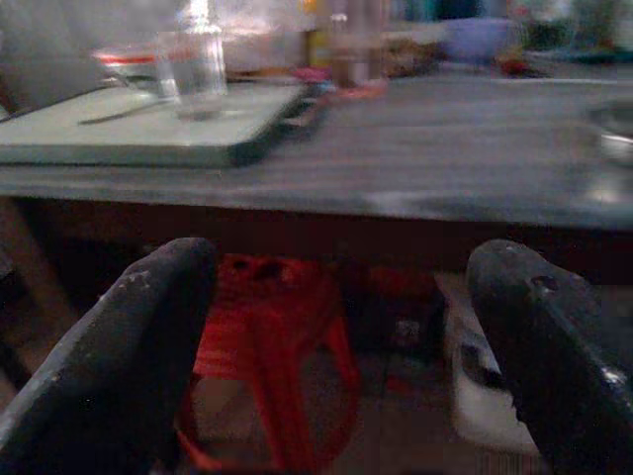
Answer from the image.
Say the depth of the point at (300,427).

65.0 cm

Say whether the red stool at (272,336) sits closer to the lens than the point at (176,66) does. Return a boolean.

false

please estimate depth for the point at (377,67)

61.3 cm

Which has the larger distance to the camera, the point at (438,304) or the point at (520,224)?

the point at (438,304)

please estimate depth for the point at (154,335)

6.6 cm

